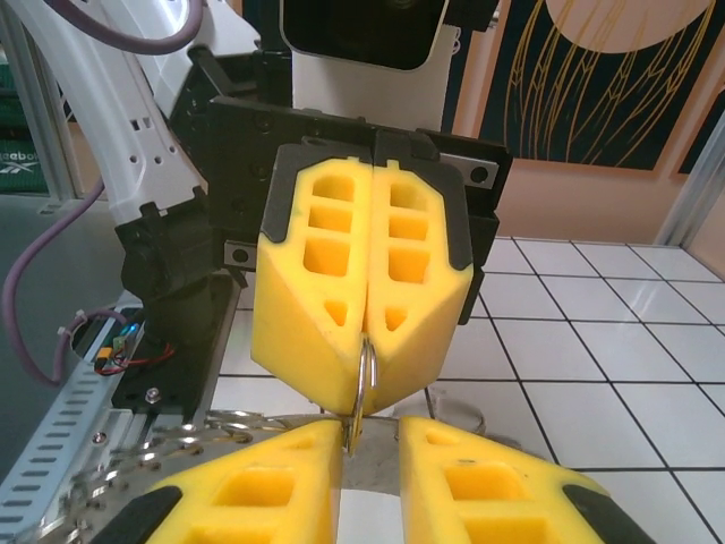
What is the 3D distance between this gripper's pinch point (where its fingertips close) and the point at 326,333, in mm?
26

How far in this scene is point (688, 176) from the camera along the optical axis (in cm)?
74.2

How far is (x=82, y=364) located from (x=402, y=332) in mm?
428

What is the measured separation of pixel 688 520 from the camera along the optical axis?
34.6 centimetres

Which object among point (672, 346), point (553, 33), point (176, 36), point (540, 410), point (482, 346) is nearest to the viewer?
point (176, 36)

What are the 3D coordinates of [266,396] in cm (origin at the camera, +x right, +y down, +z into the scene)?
(-8.7, 10.8, 40.6)

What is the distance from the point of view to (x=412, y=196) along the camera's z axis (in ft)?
0.393

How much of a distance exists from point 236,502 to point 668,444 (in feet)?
1.528

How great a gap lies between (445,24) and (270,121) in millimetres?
58

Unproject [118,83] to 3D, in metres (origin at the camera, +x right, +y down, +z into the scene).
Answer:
(-0.180, -0.143, 0.328)

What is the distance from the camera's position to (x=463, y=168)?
0.507ft

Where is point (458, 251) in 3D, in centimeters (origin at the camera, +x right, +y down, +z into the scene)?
(2.3, -0.6, 10.7)

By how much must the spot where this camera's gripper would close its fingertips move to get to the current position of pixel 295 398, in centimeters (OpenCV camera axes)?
(-6.3, 7.6, 31.4)

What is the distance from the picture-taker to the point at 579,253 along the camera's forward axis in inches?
27.32

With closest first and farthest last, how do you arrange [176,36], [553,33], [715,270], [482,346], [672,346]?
[176,36], [482,346], [672,346], [553,33], [715,270]

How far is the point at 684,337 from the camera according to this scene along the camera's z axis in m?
0.543

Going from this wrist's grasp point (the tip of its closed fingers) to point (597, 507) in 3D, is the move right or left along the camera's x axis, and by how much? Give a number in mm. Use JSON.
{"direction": "right", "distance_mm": 29}

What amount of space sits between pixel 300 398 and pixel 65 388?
0.678 ft

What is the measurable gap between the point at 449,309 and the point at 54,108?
0.702 meters

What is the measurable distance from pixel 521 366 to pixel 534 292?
15.1 cm

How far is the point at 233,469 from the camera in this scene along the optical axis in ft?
0.229

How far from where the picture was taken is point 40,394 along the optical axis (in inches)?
15.06

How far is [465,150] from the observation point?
15.5 centimetres

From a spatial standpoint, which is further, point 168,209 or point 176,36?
point 168,209

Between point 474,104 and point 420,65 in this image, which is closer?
point 420,65

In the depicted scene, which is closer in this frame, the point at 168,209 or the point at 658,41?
the point at 168,209

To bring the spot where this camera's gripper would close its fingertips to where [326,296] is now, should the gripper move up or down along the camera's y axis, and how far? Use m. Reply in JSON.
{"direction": "up", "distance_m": 0.030}
